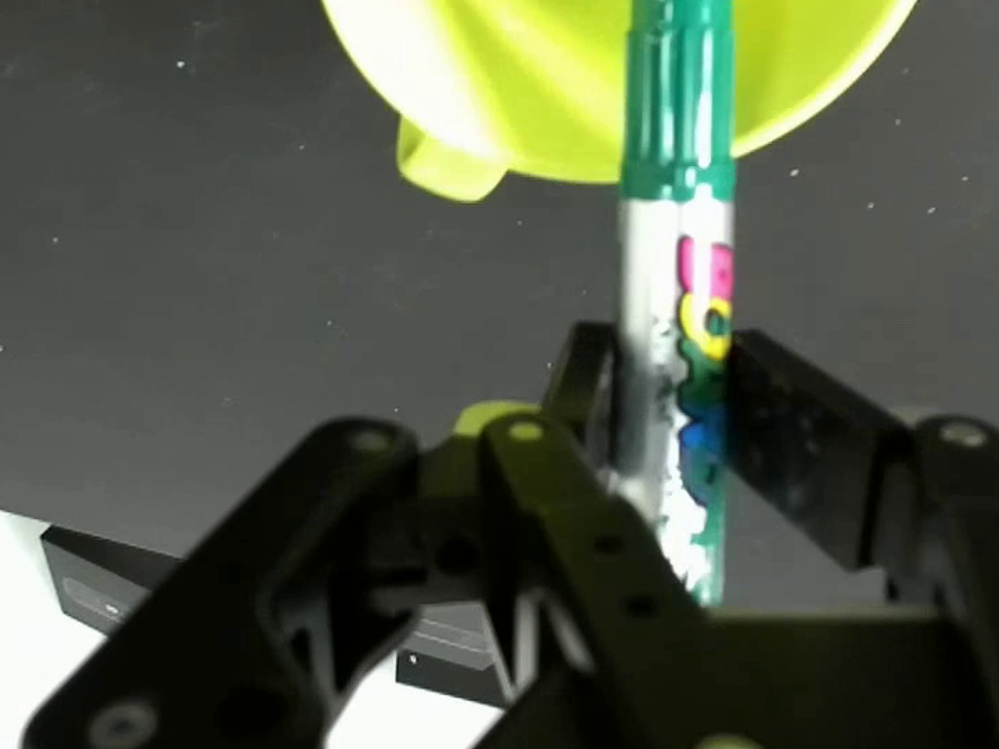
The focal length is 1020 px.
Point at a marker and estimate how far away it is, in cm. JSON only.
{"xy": [678, 170], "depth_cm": 15.0}
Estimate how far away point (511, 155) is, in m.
0.17
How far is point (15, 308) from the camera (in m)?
0.35
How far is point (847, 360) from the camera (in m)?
0.36
